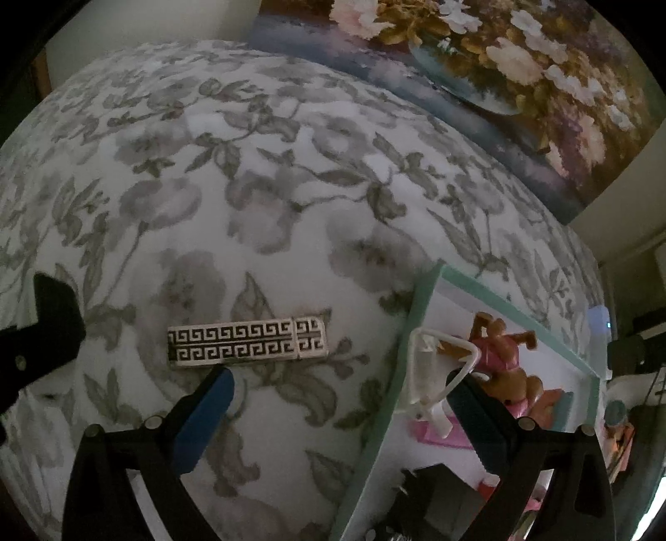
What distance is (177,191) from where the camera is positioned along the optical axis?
139mm

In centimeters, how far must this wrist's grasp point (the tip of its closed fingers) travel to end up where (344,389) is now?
1.6

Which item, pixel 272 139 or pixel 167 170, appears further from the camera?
pixel 272 139

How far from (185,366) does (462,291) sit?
0.168 meters

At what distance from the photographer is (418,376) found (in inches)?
4.23

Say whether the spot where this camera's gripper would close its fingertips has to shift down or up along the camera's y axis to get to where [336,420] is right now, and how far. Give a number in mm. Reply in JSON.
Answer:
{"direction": "down", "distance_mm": 31}

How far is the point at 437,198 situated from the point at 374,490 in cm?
22.1

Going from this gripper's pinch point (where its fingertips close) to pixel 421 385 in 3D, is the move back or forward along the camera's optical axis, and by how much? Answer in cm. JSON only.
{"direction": "back", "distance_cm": 2.3}

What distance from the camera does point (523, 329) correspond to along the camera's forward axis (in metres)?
0.161

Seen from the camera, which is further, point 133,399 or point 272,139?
point 272,139

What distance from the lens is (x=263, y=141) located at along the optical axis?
16.9 cm

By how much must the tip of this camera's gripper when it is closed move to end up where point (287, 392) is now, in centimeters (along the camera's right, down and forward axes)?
(-2.7, 1.4, -0.7)

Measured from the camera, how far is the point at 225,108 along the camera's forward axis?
0.570ft

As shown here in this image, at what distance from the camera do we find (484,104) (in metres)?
0.223

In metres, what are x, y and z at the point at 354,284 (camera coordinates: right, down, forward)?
(0.010, -0.005, 0.151)

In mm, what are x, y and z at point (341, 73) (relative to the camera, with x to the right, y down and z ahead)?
(5, -292, 247)

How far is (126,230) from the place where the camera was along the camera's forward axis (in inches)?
4.74

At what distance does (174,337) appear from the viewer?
11.1cm

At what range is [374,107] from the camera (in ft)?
0.749

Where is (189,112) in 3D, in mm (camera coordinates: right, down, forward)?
(-137, -167, 162)

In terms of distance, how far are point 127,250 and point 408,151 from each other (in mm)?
245

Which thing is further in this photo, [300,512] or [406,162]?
[406,162]

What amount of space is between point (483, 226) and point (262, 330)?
0.687 ft

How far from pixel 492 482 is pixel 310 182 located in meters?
0.261

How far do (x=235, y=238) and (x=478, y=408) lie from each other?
147mm

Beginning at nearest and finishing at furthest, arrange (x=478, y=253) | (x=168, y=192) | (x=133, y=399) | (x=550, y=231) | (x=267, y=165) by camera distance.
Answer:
(x=133, y=399), (x=168, y=192), (x=267, y=165), (x=478, y=253), (x=550, y=231)

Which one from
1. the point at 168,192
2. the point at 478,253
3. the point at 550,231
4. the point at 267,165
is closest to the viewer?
the point at 168,192
